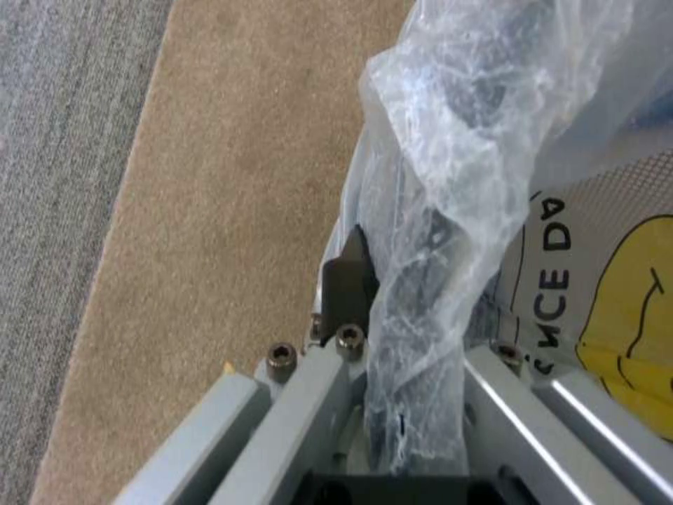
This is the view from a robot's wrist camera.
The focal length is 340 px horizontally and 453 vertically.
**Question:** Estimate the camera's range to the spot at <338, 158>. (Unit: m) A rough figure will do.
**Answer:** The depth is 0.41 m.

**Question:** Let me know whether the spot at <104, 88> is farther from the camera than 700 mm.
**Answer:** Nope.

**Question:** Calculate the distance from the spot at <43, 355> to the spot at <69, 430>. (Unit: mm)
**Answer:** About 76 mm apart.

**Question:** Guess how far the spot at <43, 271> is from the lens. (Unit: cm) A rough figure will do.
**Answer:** Somewhere near 41 cm.

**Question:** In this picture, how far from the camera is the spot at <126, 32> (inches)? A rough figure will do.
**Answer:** Somewhere near 18 in.

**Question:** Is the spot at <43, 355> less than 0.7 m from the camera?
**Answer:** Yep.

